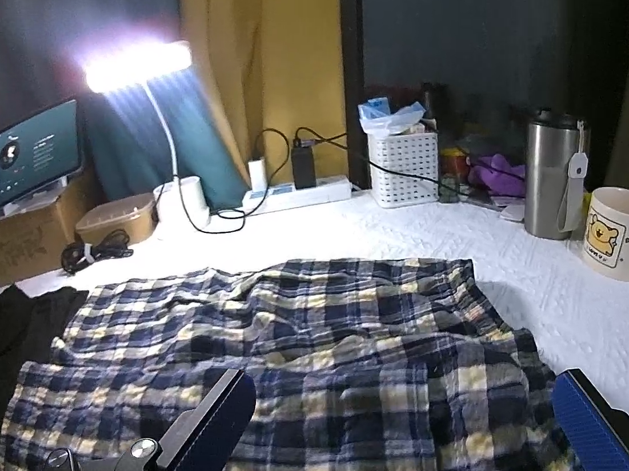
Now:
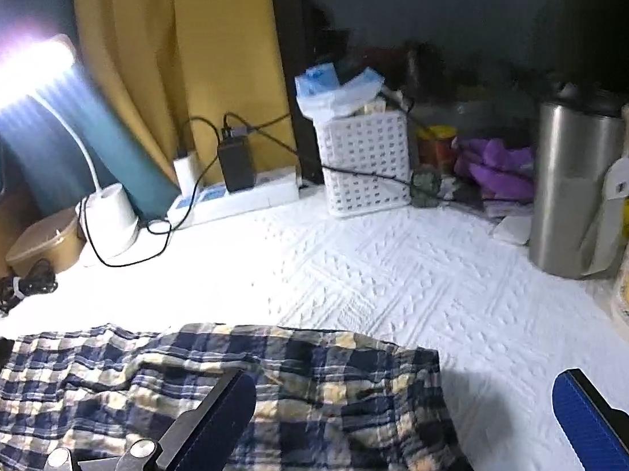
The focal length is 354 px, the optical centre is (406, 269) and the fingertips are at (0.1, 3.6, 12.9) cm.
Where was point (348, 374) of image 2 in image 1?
[419, 275]
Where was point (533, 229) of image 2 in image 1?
[526, 208]
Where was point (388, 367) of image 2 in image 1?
[444, 269]
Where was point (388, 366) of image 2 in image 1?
[444, 269]
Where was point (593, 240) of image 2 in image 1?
[565, 206]
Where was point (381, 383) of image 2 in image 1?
[441, 276]
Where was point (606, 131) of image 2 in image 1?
[569, 138]
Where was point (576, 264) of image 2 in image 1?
[556, 227]
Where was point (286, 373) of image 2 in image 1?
[376, 278]
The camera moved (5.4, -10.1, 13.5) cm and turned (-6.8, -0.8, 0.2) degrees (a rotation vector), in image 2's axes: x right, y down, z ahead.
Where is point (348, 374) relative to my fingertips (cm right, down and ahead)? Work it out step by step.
In image 1: (419, 275)
Lens distortion: small
With the camera's turn undone = (419, 275) rotated by (6.8, 0.8, -0.2) degrees = (424, 233)
Shift in y = 233 - 374 = -141 px
Pixels from centre = 233 - 269 = -36 px
Depth = (focal length × move down - pixels from centre × move ahead) / shift = (354 × (-10.1) - (-36) × 13.5) / (-141) = (-3575.4 - (-486)) / (-141) = -3089.4 / (-141) = 21.9 cm
Right of the camera ≈ -3.8 cm
Down from the camera ≈ 6.8 cm
Offset = (right, down, depth) - fingertips = (-3.8, 6.8, 21.9) - (0.1, 3.6, 12.9) = (-3.9, 3.2, 9.0) cm
Would the fingertips close on that exact spot? no
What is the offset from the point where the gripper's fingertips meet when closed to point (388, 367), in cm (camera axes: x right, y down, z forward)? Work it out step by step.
In image 1: (444, 269)
Lens distortion: small
With the camera's turn undone = (444, 269) rotated by (6.8, 0.8, -0.2) degrees = (449, 227)
Shift in y = 227 - 367 = -140 px
Pixels from centre = 227 - 269 = -42 px
Depth = (focal length × move down - pixels from centre × move ahead) / shift = (354 × (-10.1) - (-42) × 13.5) / (-140) = (-3575.4 - (-567)) / (-140) = -3008.4 / (-140) = 21.5 cm
Right of the camera ≈ -1.2 cm
Down from the camera ≈ 6.1 cm
Offset = (right, down, depth) - fingertips = (-1.2, 6.1, 21.5) - (0.1, 3.6, 12.9) = (-1.3, 2.5, 8.6) cm
Would the fingertips close on that exact spot? no
